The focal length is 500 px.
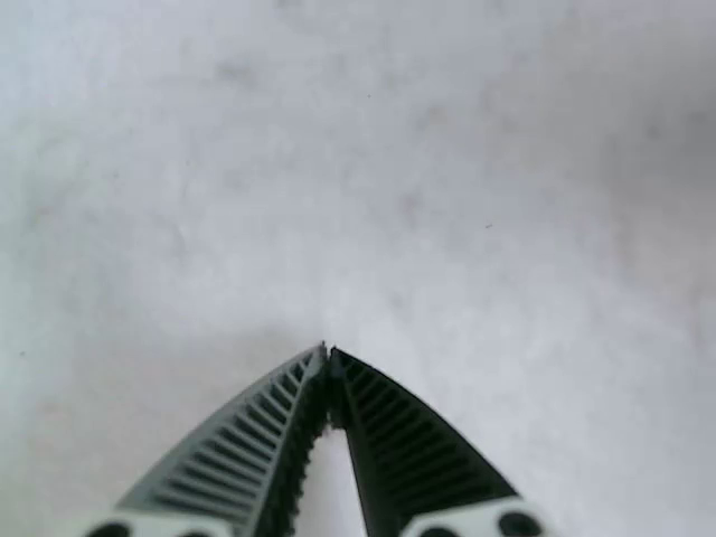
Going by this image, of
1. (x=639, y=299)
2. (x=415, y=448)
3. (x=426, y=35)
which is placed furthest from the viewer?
(x=426, y=35)

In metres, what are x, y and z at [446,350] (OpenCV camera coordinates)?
(0.024, 0.022, 0.135)

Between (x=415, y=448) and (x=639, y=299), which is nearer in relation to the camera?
(x=415, y=448)

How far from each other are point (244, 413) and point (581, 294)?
9.1 centimetres

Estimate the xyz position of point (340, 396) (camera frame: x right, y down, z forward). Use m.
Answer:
(-0.004, 0.028, 0.113)

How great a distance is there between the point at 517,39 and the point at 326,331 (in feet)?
0.336

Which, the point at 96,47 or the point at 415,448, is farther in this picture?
the point at 96,47

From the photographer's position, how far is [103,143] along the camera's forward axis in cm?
15.9

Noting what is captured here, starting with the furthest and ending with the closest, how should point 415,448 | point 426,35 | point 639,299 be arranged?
point 426,35
point 639,299
point 415,448

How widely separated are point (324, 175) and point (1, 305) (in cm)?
10.5

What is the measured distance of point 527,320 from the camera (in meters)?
0.134

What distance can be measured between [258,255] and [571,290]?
86 millimetres

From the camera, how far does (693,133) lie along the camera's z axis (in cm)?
13.9

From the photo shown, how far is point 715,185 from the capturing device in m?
0.136

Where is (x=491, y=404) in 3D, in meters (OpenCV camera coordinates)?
(0.034, 0.035, 0.131)

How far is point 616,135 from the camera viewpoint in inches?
5.55

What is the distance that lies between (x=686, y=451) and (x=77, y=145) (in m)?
0.191

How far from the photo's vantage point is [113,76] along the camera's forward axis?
163 millimetres

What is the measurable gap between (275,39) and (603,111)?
3.95 inches

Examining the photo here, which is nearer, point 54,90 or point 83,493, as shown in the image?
point 83,493

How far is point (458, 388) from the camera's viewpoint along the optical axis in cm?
13.2

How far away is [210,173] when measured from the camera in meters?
0.153

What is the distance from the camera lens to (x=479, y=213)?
0.141 m
